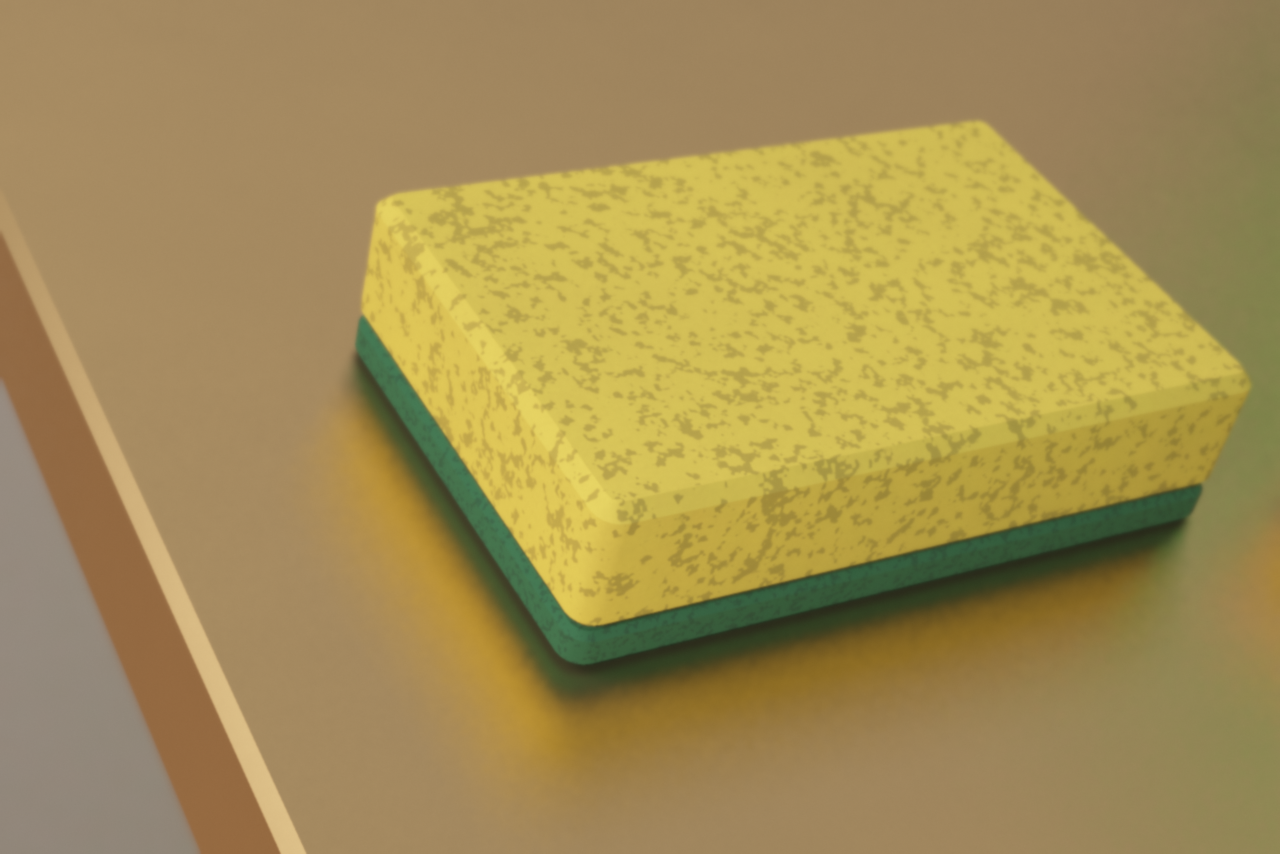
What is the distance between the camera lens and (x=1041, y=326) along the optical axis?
33.0 centimetres

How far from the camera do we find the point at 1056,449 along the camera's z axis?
316mm

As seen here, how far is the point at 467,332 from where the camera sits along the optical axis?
30.4cm

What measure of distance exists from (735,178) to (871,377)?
0.157 feet

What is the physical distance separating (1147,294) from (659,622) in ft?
0.32

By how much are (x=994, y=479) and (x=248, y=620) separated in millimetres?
102

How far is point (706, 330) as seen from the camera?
0.31 m

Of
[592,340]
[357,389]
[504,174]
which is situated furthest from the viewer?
[504,174]

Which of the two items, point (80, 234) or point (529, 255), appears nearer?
point (529, 255)

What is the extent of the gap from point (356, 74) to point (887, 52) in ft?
0.35

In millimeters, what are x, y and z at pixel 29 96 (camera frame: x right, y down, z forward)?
(-99, -53, 372)

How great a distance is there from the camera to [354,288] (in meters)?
0.35

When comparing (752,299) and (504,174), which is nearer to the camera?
(752,299)

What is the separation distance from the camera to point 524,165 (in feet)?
1.27

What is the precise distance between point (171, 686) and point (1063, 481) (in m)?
0.12

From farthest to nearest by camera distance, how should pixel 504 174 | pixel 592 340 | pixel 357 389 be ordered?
pixel 504 174, pixel 357 389, pixel 592 340

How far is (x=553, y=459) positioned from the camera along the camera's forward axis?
28.7cm

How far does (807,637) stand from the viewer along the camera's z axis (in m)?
0.31

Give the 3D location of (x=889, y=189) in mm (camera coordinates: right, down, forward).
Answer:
(38, -36, 351)

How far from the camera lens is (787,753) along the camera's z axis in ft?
0.96

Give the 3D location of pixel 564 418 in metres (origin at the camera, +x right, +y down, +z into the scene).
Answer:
(-0.010, -0.001, 0.291)

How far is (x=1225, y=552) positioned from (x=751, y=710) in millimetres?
88
